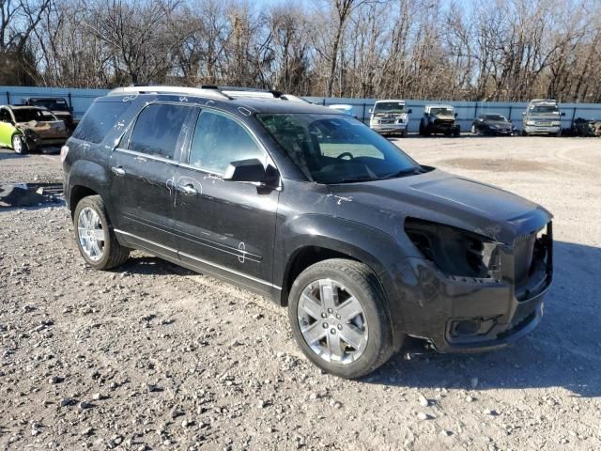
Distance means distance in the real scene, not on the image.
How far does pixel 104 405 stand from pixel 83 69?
39.4 m

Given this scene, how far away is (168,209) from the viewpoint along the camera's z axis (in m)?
4.36

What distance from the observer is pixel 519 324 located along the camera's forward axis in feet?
11.2

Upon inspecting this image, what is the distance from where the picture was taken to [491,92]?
51250 mm

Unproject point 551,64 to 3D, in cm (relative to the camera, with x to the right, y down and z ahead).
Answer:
(2468, -1582, 4981)

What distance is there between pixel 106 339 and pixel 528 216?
320 cm

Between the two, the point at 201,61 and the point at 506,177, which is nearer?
the point at 506,177

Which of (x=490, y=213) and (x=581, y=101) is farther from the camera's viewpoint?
(x=581, y=101)

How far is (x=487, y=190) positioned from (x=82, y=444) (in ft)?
10.7

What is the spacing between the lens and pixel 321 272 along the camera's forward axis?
11.1 ft

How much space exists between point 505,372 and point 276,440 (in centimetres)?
174

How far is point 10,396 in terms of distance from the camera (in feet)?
10.2

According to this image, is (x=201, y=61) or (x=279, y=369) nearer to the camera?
(x=279, y=369)

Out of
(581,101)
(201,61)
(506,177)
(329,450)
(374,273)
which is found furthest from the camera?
(581,101)

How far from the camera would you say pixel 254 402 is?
3127 mm

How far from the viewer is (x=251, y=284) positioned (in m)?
3.89

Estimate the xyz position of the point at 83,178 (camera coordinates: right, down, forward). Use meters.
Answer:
(-2.23, -0.48, 5.20)

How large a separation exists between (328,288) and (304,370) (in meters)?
0.61

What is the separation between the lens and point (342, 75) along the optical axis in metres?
44.8

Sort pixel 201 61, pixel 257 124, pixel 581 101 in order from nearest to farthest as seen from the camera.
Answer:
pixel 257 124
pixel 201 61
pixel 581 101

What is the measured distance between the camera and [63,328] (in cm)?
401

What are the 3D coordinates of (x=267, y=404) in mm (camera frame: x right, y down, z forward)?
(-205, 1099, 3115)

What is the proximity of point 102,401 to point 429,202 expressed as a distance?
2409 mm
